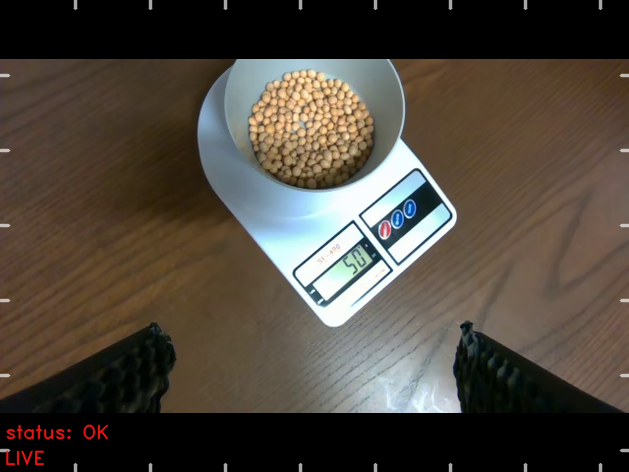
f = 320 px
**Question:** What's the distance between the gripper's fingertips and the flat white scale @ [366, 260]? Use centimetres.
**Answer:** 17.8cm

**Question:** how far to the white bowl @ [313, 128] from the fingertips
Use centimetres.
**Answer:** 18.7cm

